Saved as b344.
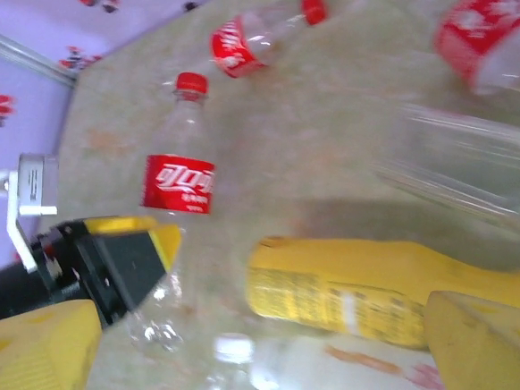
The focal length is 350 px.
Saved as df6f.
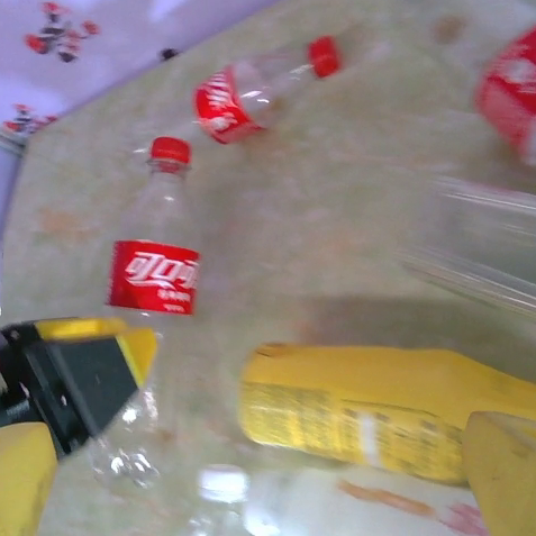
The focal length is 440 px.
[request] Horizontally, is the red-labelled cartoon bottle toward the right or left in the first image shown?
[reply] left
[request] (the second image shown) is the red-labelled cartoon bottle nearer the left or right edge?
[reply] left
